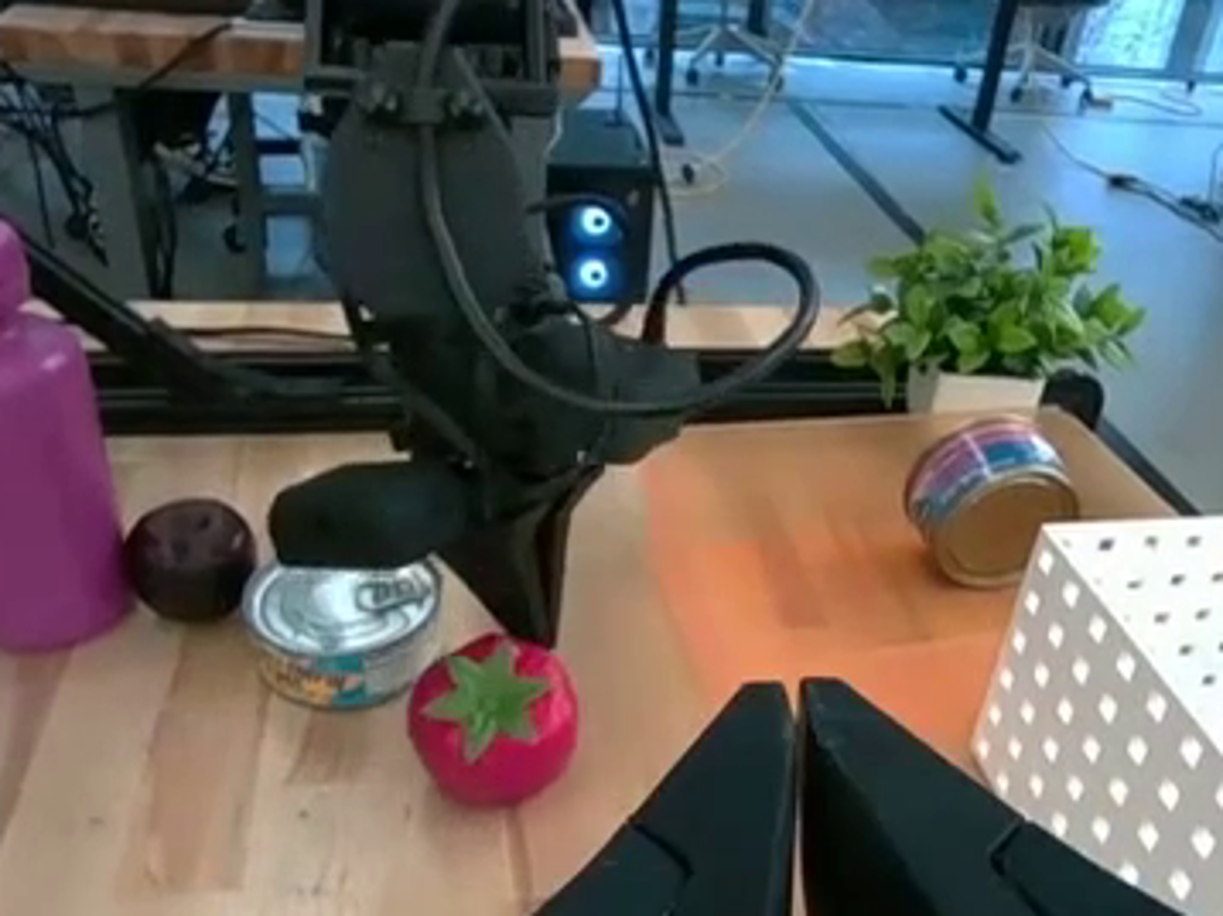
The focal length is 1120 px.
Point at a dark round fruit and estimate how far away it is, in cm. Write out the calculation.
Location: (186, 548)
Opposite edges: (124, 560), (254, 560)
Span in pixels = 254 - 124 = 130 px
Physical span ≈ 5.5 cm
Distance = focal length · physical span / span in pixels = 1120 · 5.5 / 130 = 47.4 cm
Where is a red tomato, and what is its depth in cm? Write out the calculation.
Location: (490, 695)
Opposite edges: (421, 759), (567, 685)
Span in pixels = √((567 - 421)² + (759 - 685)²) = 164 px
Physical span ≈ 6.3 cm
Distance = focal length · physical span / span in pixels = 1120 · 6.3 / 164 = 43.0 cm
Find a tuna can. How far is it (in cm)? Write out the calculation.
Location: (339, 623)
Opposite edges: (254, 637), (428, 637)
Span in pixels = 428 - 254 = 174 px
Physical span ≈ 7.2 cm
Distance = focal length · physical span / span in pixels = 1120 · 7.2 / 174 = 46.3 cm
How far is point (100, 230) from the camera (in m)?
1.639
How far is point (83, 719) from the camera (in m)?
0.461
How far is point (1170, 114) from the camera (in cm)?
515.9
